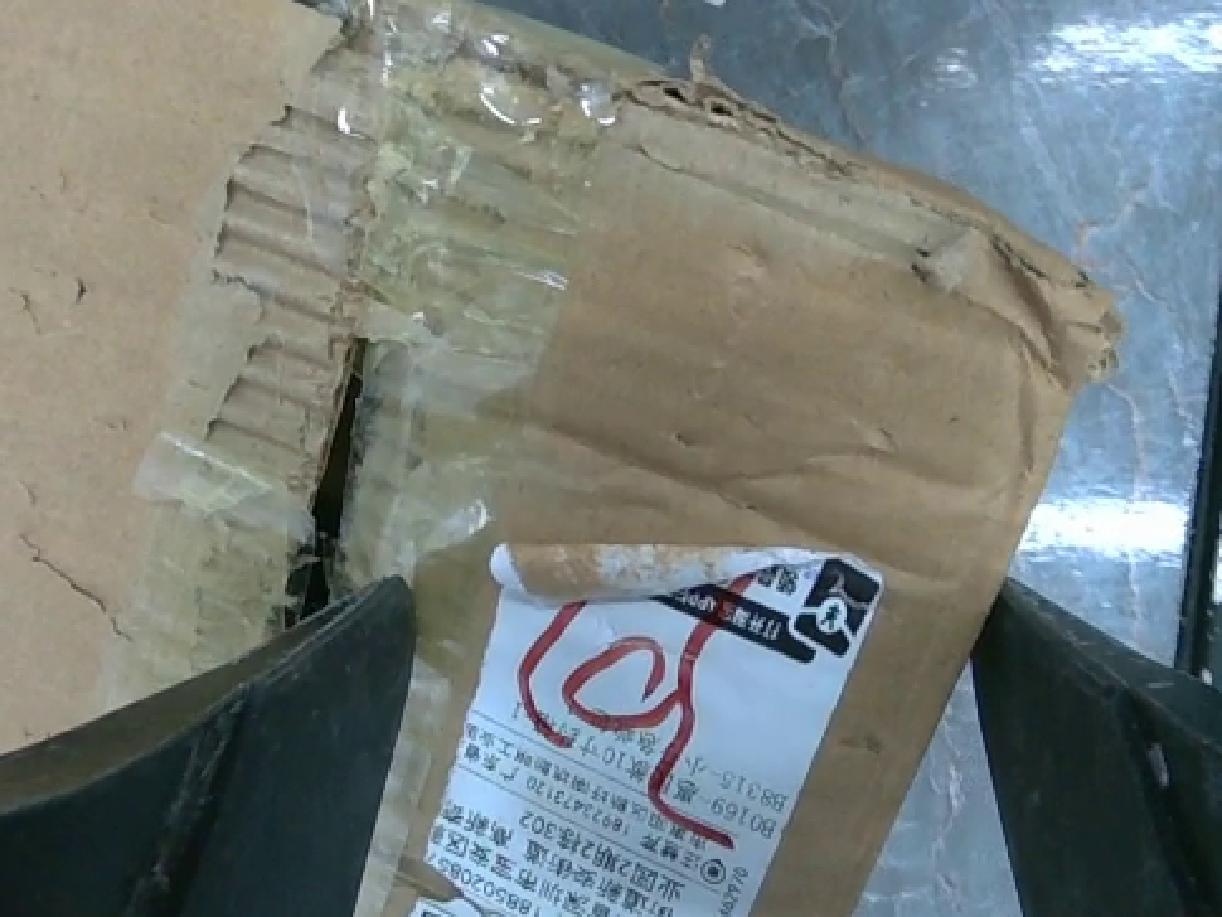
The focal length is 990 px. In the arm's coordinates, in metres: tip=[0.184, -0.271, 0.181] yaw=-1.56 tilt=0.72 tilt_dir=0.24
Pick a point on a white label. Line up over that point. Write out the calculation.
White label: at (643, 731)
Where the gripper would land: (689, 596)
Error right in the picture ≈ -0.003 m
Error up in the picture ≈ -0.014 m
Picture right, in the arm's axes = (cos(yaw), sin(yaw)) = (cos(-1.56), sin(-1.56)) = (0.011, -1.000)
Picture up, in the arm's axes = (-sin(yaw), cos(yaw)) = (1.000, 0.011)
Move = error right × picture right + error up × picture up = -0.003 × (0.011, -1.000) + (-0.014) × (1.000, 0.011) = (-0.014, 0.003) m
Goal = tip + move = (0.184, -0.271) + (-0.014, 0.003) = (0.170, -0.268) m
Length of the move = √((-0.014)² + 0.003²) = 0.014 m
Lined up before moving (within 0.02 m)? 0.014 < 0.02, so yes
